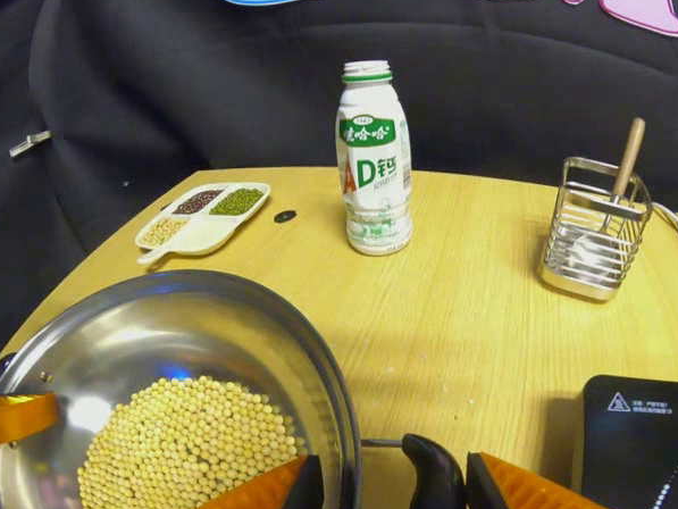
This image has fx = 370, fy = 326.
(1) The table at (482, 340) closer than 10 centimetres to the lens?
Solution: No.
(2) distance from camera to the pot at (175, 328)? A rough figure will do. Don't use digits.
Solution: Twenty-three centimetres.
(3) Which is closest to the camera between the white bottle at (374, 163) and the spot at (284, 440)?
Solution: The spot at (284, 440).
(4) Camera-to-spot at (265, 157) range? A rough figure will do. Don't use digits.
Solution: Sixty-nine centimetres.
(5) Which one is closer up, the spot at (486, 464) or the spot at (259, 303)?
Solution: The spot at (486, 464).
